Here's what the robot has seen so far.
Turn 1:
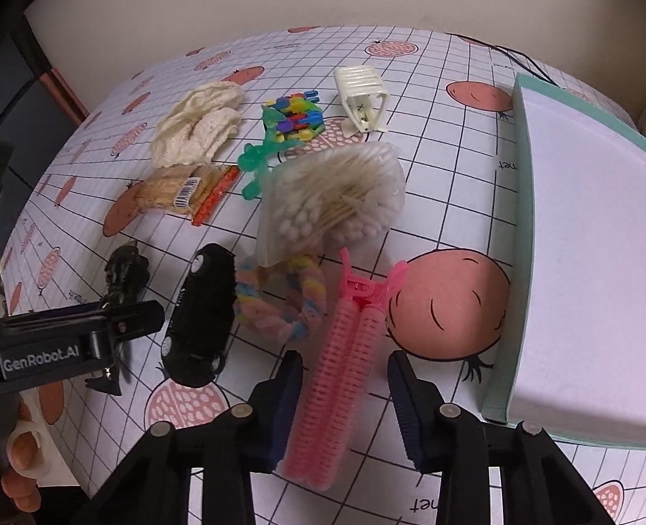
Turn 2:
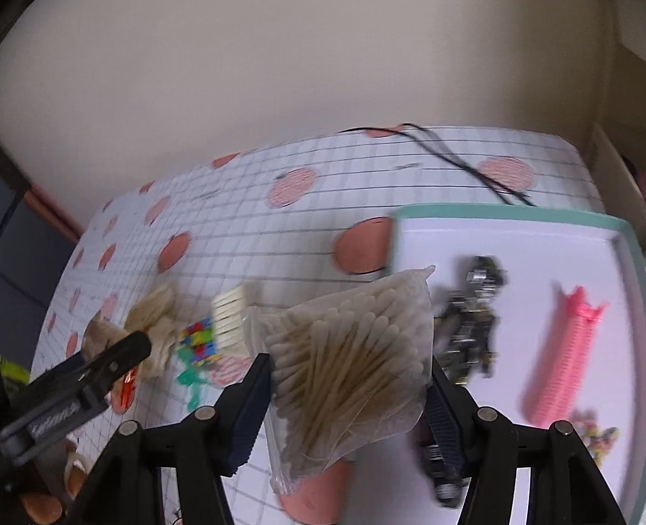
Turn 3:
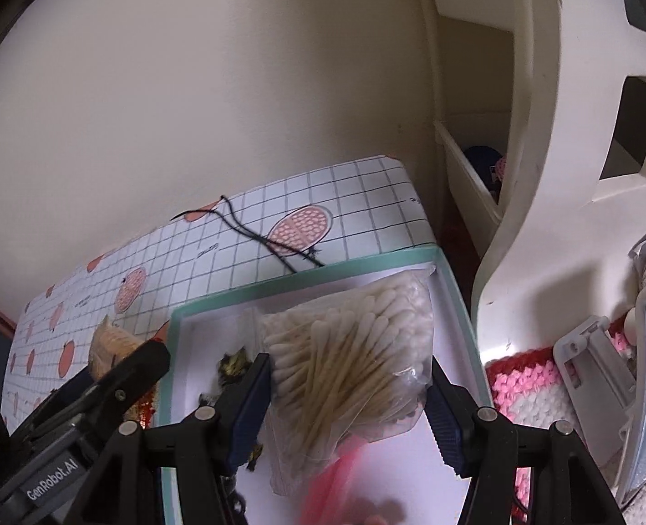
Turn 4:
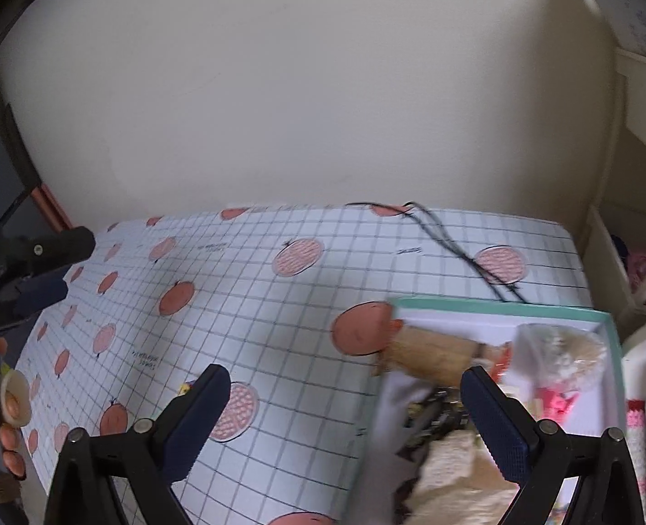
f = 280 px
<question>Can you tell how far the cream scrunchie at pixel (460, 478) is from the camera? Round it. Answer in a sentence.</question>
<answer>From the look of it, the cream scrunchie at pixel (460, 478) is 0.11 m from the camera.</answer>
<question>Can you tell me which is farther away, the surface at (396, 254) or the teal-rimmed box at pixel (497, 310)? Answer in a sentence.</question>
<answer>Comparing how far the surface at (396, 254) and the teal-rimmed box at pixel (497, 310) are from the camera, the farther is the surface at (396, 254).</answer>
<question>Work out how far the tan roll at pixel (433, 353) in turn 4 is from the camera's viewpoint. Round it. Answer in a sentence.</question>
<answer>Measured from the camera, the tan roll at pixel (433, 353) in turn 4 is 0.18 m away.</answer>
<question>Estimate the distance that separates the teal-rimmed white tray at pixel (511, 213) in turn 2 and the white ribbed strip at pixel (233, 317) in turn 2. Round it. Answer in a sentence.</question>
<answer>The distance from the teal-rimmed white tray at pixel (511, 213) in turn 2 to the white ribbed strip at pixel (233, 317) in turn 2 is 0.25 m.</answer>
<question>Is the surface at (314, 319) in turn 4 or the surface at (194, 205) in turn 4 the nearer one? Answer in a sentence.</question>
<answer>Checking the surface at (314, 319) in turn 4 against the surface at (194, 205) in turn 4, the one with less depth is the surface at (314, 319) in turn 4.</answer>
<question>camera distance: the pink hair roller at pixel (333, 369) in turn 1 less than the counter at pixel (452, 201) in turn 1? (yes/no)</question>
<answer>yes</answer>
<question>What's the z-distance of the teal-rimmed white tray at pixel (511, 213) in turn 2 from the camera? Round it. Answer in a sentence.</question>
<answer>The teal-rimmed white tray at pixel (511, 213) in turn 2 lies at roughly 0.20 m from the camera.</answer>
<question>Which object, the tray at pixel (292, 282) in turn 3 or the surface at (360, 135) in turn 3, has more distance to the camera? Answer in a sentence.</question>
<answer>Depth comparison of the tray at pixel (292, 282) in turn 3 and the surface at (360, 135) in turn 3: the farther is the surface at (360, 135) in turn 3.</answer>
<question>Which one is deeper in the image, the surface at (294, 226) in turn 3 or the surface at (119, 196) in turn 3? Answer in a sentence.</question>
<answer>Measured from the camera, the farther of the surface at (119, 196) in turn 3 and the surface at (294, 226) in turn 3 is the surface at (119, 196) in turn 3.</answer>
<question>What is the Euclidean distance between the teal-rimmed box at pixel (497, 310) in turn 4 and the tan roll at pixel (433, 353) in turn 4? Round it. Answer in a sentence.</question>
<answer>The real-world distance between the teal-rimmed box at pixel (497, 310) in turn 4 and the tan roll at pixel (433, 353) in turn 4 is approximately 0.09 m.</answer>
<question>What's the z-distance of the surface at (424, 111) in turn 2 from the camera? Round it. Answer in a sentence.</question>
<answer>The surface at (424, 111) in turn 2 is at a depth of 0.38 m.</answer>
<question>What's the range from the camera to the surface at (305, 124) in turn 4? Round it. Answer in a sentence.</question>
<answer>From the look of it, the surface at (305, 124) in turn 4 is 0.43 m from the camera.</answer>
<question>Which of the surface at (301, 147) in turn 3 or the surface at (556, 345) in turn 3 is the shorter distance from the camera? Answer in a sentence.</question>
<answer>The nearer to the camera, of the surface at (301, 147) in turn 3 and the surface at (556, 345) in turn 3, is the surface at (556, 345) in turn 3.</answer>
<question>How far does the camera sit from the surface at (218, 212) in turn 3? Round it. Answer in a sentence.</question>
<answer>The surface at (218, 212) in turn 3 appears at a camera distance of 0.35 m.</answer>
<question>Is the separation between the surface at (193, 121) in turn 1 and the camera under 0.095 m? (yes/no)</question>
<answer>no</answer>
